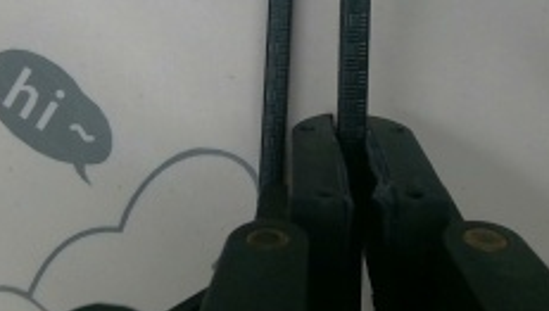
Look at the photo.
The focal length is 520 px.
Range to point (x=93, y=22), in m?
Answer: about 0.112 metres
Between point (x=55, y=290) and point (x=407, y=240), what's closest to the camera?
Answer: point (x=407, y=240)
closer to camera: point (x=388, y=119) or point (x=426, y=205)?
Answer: point (x=426, y=205)
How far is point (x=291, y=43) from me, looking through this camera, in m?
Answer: about 0.110 metres
